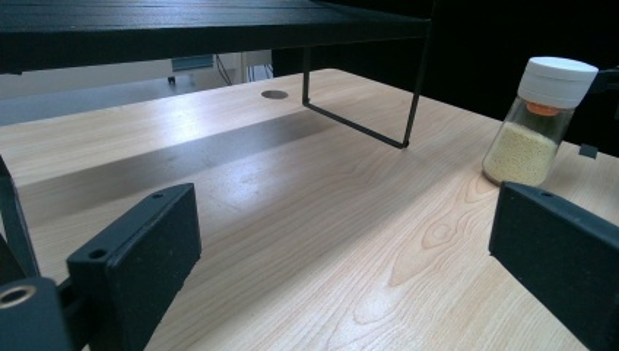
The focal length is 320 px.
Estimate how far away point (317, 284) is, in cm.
22.2
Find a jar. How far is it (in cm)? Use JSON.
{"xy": [539, 125], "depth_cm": 30.9}
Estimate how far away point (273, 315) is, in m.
0.198
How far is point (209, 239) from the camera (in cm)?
25.1
